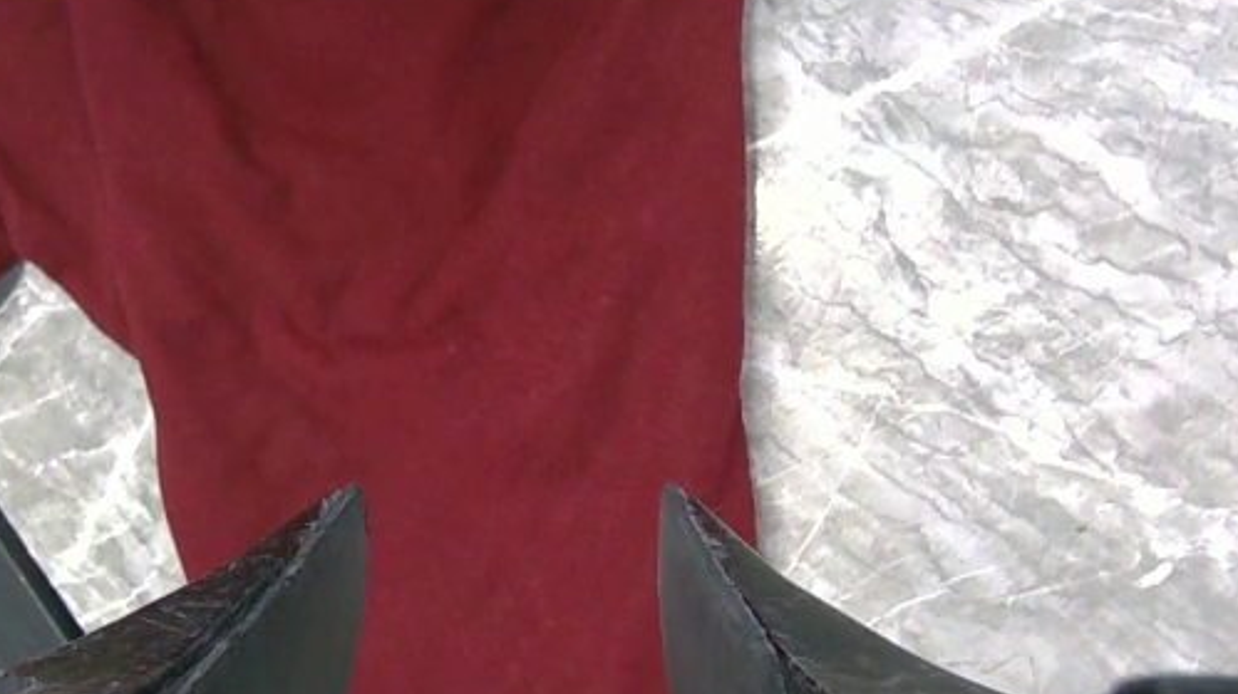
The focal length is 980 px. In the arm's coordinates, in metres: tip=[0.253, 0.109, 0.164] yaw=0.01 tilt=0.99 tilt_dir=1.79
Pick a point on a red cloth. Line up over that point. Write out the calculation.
Red cloth: pixel (351, 95)
Spot straight below the gripper: (684, 496)
Error right in the picture: about -0.114 m
Error up in the picture: about 0.136 m
Picture right, in the arm's axes = (cos(yaw), sin(yaw)) = (cos(0.01), sin(0.01)) = (1.000, 0.010)
Picture up, in the arm's axes = (-sin(yaw), cos(yaw)) = (-0.010, 1.000)
Move = error right * picture right + error up * picture up = -0.114 * (1.000, 0.010) + 0.136 * (-0.010, 1.000) = (-0.115, 0.135) m
New position = tip + move = (0.253, 0.109) + (-0.115, 0.135) = (0.138, 0.244) m
Length of the move = sqrt((-0.115)^2 + 0.135^2) = 0.177 m
Lined up before the move (within 0.02 m)? 0.177 >= 0.02, so no
